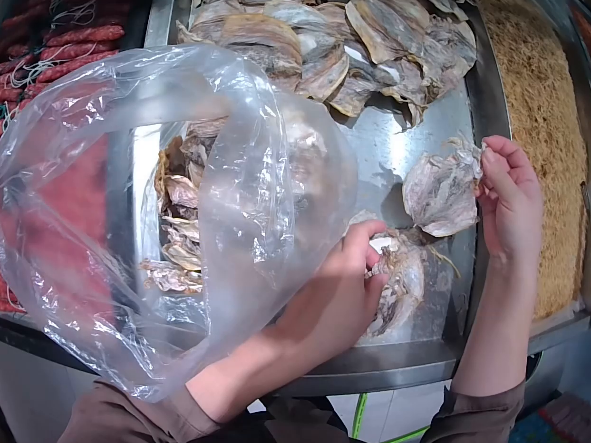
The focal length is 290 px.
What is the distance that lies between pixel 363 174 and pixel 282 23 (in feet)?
0.630

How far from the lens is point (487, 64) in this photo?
12.79 inches

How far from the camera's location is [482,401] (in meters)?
0.234

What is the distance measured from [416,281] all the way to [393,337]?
0.267ft

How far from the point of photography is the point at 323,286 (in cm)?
23.8

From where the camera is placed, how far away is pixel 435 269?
1.149ft

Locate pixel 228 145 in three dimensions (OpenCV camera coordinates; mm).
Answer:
(-34, -40, 145)

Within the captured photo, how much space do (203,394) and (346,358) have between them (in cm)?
19.3

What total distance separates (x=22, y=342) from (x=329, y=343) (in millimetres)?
444

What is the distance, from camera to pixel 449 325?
35.6 cm

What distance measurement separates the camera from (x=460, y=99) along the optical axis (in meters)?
0.339

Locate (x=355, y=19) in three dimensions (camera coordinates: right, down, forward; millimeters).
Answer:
(72, -217, 257)

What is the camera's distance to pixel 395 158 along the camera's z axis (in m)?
0.336

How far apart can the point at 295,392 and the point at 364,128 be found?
316mm

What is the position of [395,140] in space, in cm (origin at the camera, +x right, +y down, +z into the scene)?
(12.5, -9.9, 33.6)

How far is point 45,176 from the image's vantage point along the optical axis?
0.424ft

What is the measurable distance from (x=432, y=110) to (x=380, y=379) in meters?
0.334

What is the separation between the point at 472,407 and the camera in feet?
0.794
